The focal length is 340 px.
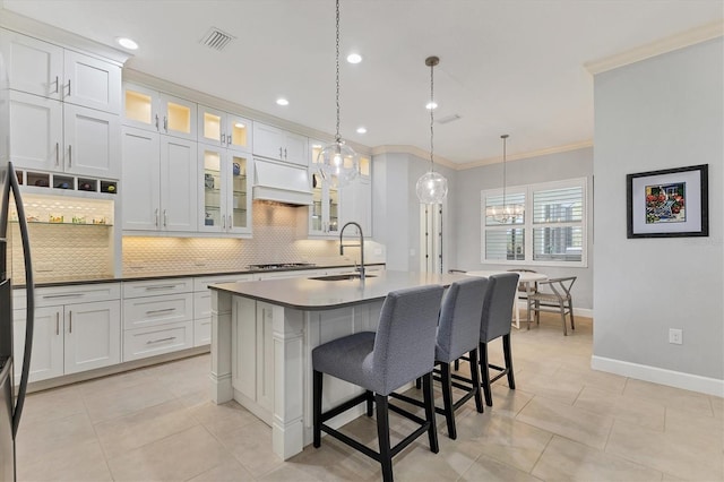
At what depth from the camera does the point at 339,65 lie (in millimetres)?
3250

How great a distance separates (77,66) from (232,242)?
2.29 m

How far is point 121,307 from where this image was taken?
10.3ft

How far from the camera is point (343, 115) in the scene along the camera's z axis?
4547mm

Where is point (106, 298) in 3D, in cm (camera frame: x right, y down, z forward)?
(-227, 51, 304)

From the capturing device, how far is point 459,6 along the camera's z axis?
2.46 meters

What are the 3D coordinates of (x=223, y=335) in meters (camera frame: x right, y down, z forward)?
(-1.03, 0.71, 2.55)

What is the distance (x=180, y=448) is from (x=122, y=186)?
8.28 ft

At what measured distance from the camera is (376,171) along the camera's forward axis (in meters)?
6.08

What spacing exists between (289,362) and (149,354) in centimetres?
220

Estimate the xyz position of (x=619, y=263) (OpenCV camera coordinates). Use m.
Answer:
(2.37, 0.20, 3.15)

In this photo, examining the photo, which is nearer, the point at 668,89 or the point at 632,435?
the point at 632,435

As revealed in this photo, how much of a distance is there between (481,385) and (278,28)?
3217mm

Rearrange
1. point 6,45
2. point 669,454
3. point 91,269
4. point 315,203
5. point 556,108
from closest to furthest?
point 669,454 < point 6,45 < point 91,269 < point 556,108 < point 315,203

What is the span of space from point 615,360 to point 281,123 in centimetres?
464

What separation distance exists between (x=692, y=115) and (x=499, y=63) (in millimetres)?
1605

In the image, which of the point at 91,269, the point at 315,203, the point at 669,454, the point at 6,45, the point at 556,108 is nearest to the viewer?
the point at 669,454

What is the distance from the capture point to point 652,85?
9.71 feet

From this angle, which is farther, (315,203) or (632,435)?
(315,203)

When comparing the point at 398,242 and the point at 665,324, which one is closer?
the point at 665,324

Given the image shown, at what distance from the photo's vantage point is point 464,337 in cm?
224

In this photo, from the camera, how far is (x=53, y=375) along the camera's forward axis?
2.77m

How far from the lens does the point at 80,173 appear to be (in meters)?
2.96
